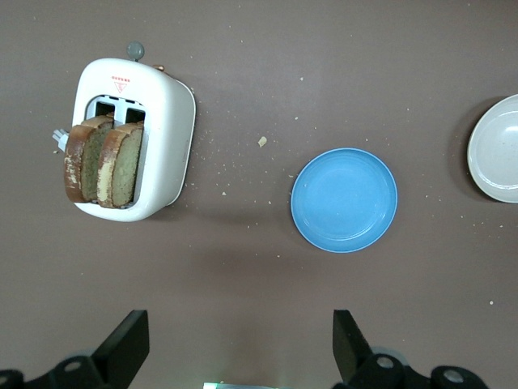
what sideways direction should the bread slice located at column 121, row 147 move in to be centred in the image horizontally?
right
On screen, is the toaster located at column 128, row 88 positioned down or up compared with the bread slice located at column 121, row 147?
up
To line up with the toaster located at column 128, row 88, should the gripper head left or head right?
left
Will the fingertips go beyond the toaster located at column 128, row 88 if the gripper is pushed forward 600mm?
Yes
